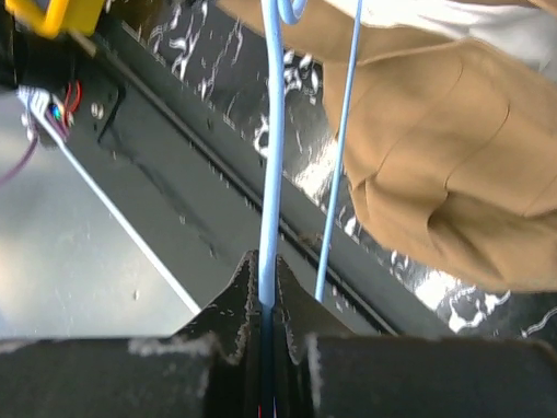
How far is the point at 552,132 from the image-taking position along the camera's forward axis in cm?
22.7

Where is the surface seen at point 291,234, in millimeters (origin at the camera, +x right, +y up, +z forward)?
(11, -22, 377)

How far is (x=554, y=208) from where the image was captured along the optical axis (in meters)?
0.23

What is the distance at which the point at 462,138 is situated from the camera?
258 millimetres

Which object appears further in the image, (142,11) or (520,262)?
(142,11)

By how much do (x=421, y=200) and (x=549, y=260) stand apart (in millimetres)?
80

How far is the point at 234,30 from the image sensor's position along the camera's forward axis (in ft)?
1.27

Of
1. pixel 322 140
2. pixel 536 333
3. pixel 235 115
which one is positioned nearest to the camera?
pixel 536 333

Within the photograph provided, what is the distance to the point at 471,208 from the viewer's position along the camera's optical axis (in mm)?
273

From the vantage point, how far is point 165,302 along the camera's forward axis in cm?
45.0

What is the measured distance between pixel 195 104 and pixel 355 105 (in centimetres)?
18.0

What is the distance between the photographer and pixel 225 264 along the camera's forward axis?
1.335 ft

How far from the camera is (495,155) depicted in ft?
0.81

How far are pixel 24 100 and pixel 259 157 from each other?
36.5 centimetres

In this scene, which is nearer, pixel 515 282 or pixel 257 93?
pixel 515 282

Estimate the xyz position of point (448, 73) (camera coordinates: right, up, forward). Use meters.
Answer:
(0.105, 0.084, 0.266)

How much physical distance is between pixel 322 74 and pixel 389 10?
8.6cm

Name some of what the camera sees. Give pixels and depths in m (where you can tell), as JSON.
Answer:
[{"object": "hanger", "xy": [276, 101]}, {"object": "skirt", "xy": [465, 123], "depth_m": 0.258}]
